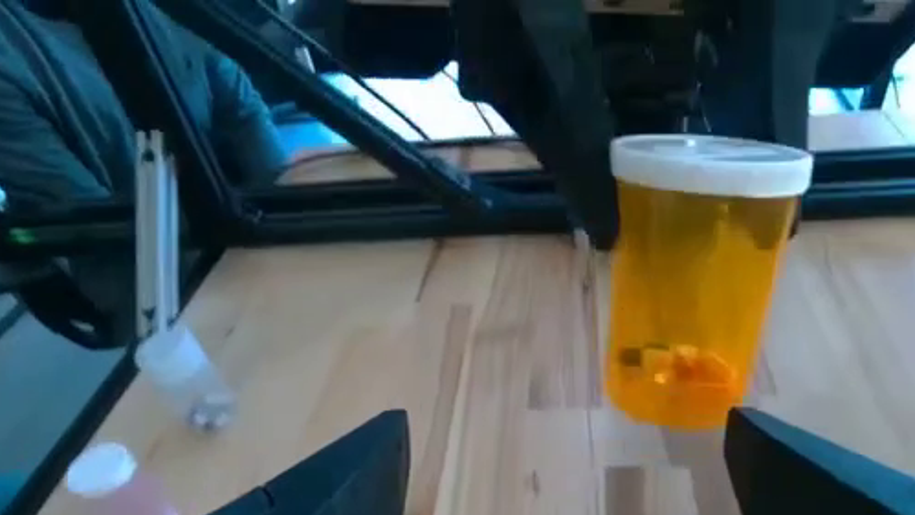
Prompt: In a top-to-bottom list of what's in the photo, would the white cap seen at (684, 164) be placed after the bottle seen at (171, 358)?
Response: No.

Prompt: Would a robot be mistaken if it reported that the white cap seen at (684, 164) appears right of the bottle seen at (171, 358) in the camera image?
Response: No.

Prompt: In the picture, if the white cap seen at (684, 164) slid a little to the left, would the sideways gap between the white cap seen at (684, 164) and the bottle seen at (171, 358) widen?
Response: No.

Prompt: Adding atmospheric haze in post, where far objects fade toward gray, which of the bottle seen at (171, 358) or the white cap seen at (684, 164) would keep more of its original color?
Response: The white cap.

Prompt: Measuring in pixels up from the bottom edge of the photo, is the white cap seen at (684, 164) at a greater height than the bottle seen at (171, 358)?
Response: Yes.

